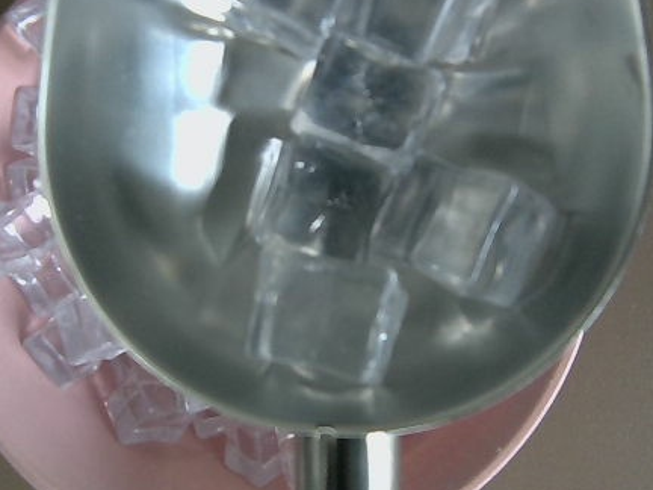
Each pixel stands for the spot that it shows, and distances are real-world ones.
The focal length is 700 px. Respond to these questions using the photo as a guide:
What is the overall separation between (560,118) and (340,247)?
52 millimetres

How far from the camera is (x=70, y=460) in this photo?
0.698 feet

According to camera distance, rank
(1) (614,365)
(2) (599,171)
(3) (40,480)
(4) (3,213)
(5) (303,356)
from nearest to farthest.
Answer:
(5) (303,356)
(2) (599,171)
(3) (40,480)
(4) (3,213)
(1) (614,365)

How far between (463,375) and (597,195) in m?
0.05

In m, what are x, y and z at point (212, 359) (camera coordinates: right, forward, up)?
(-0.020, 0.119, -0.020)

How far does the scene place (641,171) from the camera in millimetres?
149

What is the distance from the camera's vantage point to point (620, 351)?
28.7 centimetres

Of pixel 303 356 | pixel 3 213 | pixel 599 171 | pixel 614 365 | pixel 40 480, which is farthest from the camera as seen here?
pixel 614 365

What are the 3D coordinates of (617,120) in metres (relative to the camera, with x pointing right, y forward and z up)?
(0.060, 0.149, 0.026)

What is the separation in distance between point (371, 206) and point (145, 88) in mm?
47

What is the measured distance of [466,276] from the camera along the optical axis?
132mm

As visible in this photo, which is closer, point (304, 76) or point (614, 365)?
point (304, 76)

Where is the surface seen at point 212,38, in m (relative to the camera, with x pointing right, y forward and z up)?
(-0.022, 0.132, 0.039)

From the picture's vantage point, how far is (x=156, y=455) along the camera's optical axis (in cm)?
23.7

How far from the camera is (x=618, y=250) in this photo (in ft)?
0.46

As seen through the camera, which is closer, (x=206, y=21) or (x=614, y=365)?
(x=206, y=21)

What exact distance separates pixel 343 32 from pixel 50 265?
154mm

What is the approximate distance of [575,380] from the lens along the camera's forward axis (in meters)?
0.29

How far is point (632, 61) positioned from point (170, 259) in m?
0.13

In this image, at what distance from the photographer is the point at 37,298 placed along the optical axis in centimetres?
23.6

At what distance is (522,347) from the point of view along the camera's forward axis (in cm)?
13.1

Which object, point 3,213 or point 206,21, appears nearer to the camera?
point 206,21

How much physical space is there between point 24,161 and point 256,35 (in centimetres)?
13.3
